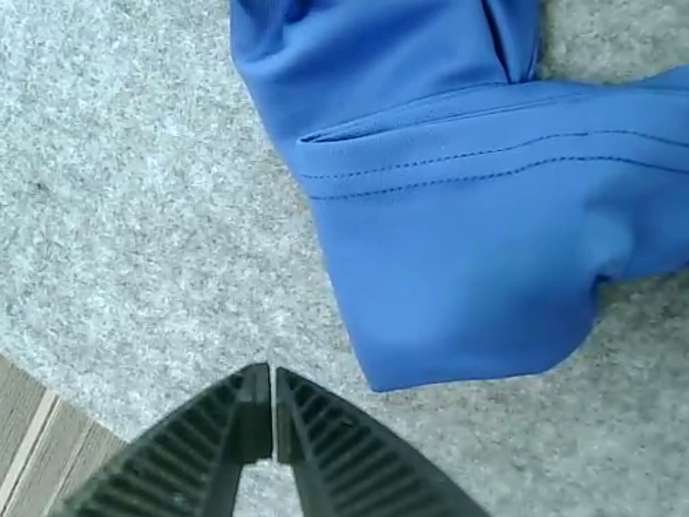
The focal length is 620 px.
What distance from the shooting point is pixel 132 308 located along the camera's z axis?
256 millimetres

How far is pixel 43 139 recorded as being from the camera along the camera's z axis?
0.844 feet

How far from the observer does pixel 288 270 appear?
240 mm

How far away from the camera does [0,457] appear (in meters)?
1.08

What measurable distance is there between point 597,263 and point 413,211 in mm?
53

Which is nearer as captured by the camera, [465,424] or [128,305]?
[465,424]

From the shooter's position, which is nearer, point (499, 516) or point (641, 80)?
point (641, 80)

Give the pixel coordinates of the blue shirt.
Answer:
(486, 249)

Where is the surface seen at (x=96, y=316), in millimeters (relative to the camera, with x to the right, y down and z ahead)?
(-106, 25, 259)

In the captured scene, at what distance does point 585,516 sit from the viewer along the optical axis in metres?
0.22

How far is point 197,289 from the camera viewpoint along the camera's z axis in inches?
9.79

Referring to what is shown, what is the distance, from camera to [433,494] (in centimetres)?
9.2

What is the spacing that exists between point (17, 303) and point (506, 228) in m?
0.21

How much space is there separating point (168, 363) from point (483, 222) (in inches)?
5.74

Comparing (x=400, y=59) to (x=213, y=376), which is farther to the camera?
(x=213, y=376)

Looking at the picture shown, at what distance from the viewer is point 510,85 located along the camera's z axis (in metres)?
0.19

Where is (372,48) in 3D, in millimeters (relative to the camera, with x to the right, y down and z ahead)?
(8, -64, 194)

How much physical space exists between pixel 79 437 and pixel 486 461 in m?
0.99
